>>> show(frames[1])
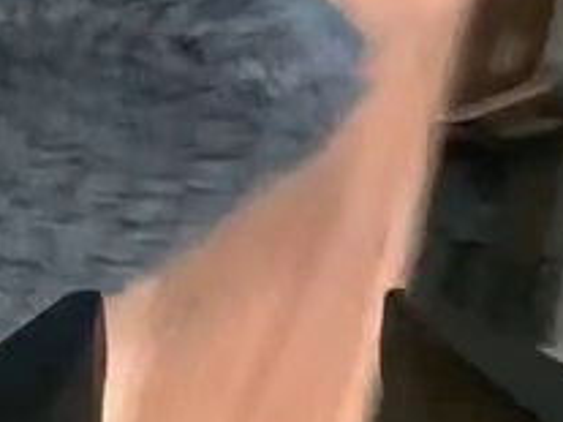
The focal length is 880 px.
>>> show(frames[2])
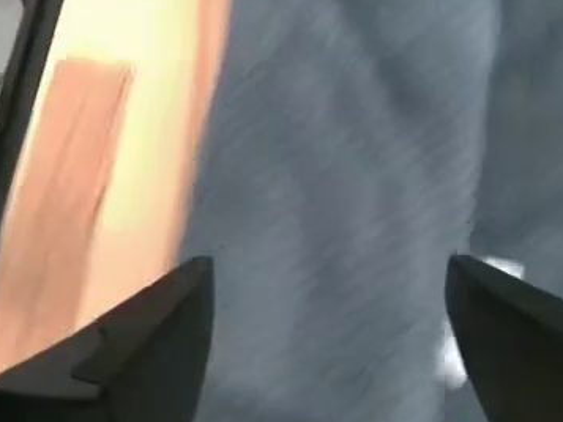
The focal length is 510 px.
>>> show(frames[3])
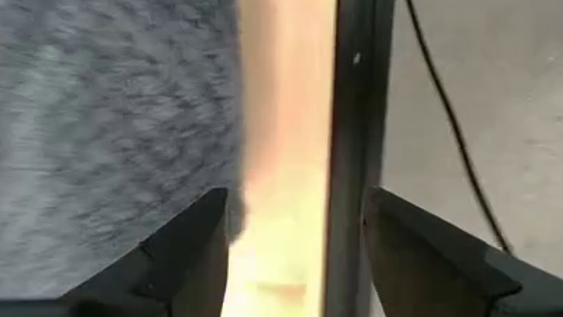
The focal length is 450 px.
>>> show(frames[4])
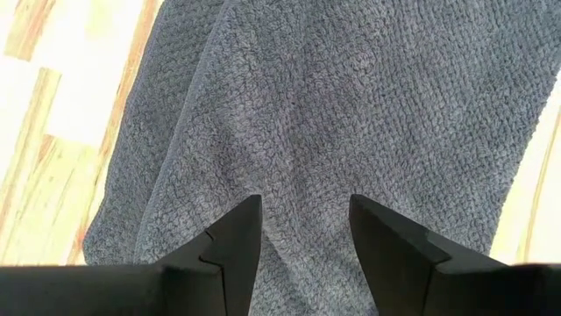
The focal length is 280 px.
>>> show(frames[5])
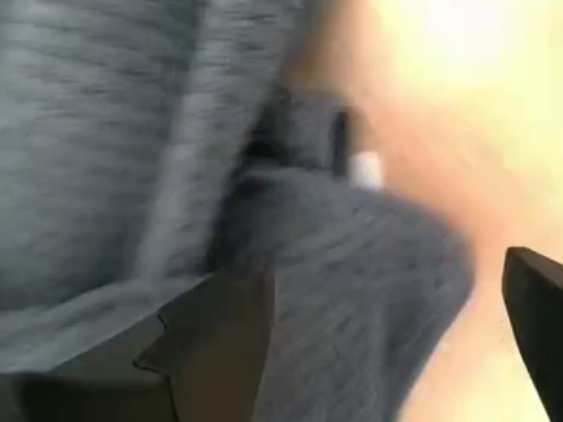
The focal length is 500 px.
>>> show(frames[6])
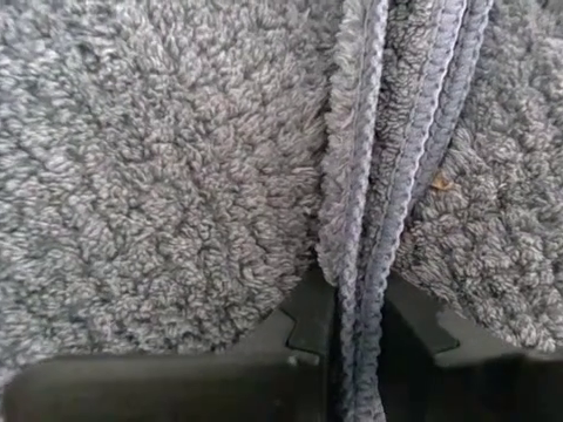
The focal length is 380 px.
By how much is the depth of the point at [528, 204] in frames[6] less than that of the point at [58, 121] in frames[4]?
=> 0.135 metres
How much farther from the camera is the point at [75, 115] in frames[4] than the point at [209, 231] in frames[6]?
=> 0.119 metres
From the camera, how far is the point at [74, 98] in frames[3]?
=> 0.171 metres
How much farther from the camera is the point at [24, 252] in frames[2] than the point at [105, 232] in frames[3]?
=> 0.083 metres
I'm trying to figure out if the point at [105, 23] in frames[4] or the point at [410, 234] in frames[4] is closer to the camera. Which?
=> The point at [410, 234] in frames[4]
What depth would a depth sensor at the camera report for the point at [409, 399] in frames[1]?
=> 0.101 metres
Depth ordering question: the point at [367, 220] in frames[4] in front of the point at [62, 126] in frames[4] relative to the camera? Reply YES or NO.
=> YES
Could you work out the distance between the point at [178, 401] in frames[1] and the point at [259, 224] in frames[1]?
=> 0.039 metres
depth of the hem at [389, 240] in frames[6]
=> 0.083 metres
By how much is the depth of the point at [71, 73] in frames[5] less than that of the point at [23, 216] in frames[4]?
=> 0.082 metres
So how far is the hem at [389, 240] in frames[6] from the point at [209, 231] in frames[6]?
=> 0.050 metres
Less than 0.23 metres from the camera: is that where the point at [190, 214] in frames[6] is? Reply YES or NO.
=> YES
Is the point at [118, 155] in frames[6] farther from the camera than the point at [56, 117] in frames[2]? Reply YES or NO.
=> NO
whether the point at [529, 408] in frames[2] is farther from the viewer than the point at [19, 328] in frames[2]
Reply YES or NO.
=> NO
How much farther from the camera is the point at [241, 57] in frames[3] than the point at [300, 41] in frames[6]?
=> 0.072 metres
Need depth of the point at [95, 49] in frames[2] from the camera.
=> 0.293 metres
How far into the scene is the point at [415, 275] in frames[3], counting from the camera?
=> 0.081 metres
